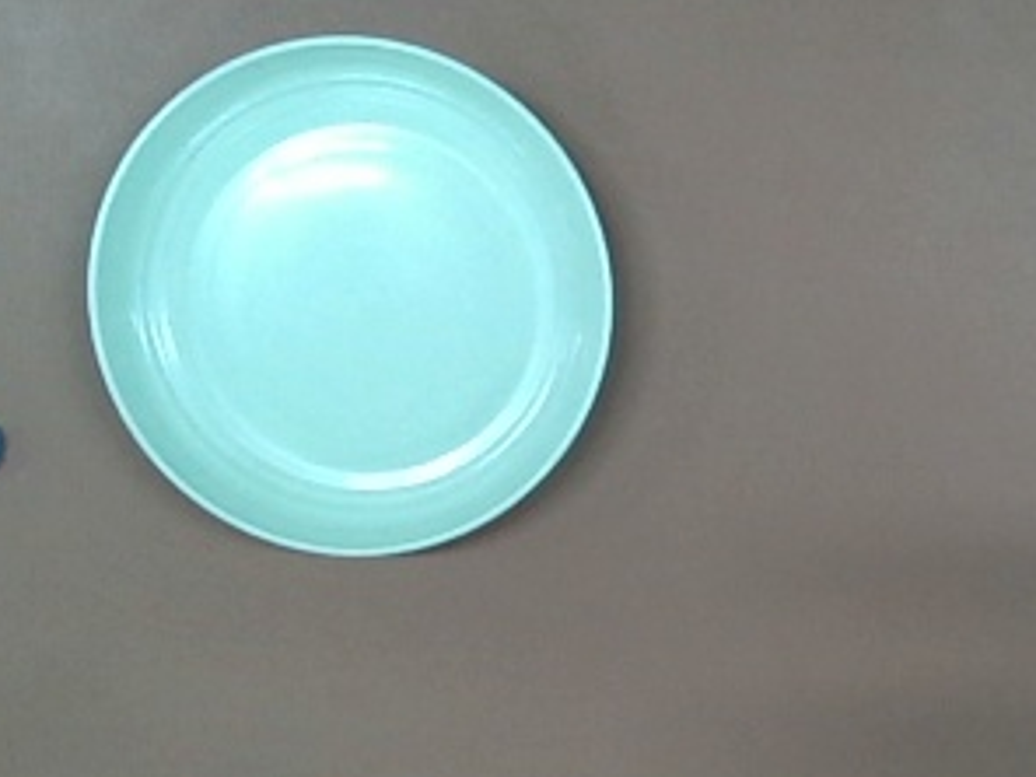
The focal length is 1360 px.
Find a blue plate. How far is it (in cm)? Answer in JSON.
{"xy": [348, 260], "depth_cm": 53.7}
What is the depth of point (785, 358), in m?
0.559
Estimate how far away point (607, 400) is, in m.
0.556
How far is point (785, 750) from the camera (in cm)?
58.3
